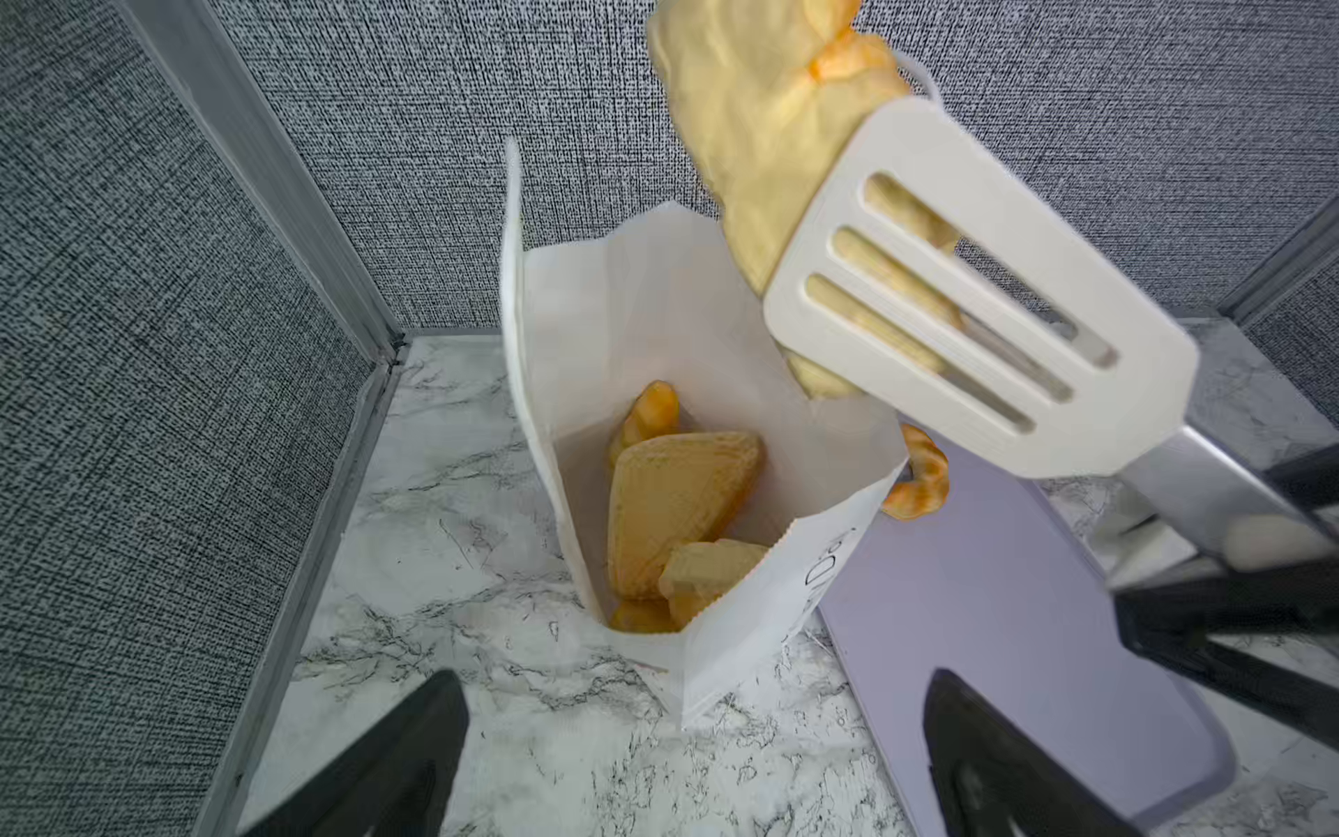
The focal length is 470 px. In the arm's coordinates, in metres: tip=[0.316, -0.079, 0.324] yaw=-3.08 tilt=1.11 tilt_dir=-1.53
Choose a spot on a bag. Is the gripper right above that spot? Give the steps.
Bag: at (593, 326)
Spot straight below the gripper: (670, 773)
Offset right in the image ≈ -0.055 m
Offset up in the image ≈ 0.218 m
Image right, in the arm's axes = (cos(yaw), sin(yaw)) = (cos(-3.08), sin(-3.08)) = (-0.998, -0.062)
Image up, in the arm's axes = (-sin(yaw), cos(yaw)) = (0.062, -0.998)
Move = offset right * image right + offset up * image up = -0.055 * (-0.998, -0.062) + 0.218 * (0.062, -0.998) = (0.068, -0.214) m
Target = tip + move = (0.316, -0.079) + (0.068, -0.214) = (0.384, -0.293) m
Distance to move = sqrt(0.068^2 + (-0.214)^2) = 0.225 m
Lined up (within 0.02 m)? 0.225 >= 0.02, so no
